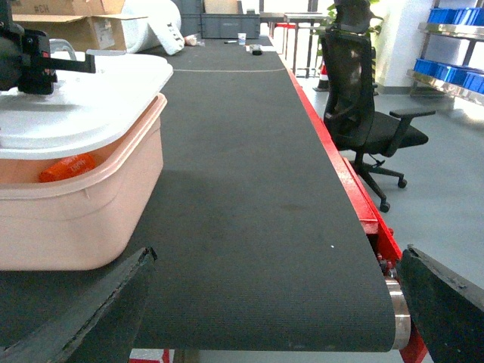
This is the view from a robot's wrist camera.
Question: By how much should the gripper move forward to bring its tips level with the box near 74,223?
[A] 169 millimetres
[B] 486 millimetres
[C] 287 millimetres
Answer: A

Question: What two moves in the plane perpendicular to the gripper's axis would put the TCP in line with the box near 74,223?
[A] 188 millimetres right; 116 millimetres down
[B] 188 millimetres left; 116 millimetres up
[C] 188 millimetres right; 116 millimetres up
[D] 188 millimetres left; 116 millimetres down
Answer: D

